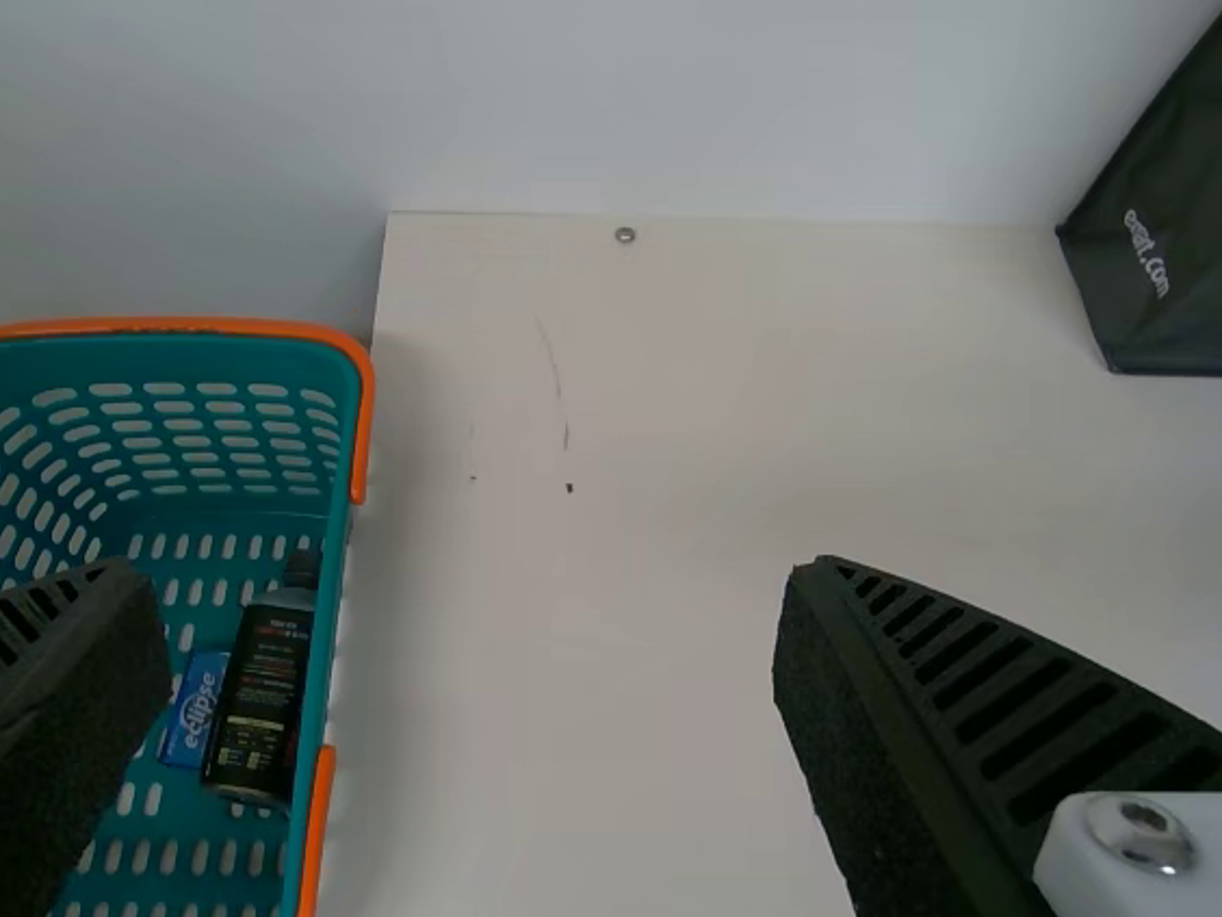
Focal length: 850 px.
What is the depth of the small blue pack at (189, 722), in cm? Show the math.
Actual size ~ 7.3 cm
Edges: (178, 765), (207, 654)
Apparent size = sqrt((207 - 178)**2 + (765 - 654)**2) = 115 px
Distance from the camera = focal length * actual size / apparent size = 850 * 7.3 / 115 = 54.0 cm
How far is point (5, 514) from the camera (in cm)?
52.7
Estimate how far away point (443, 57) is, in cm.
50.2
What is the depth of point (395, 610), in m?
0.469
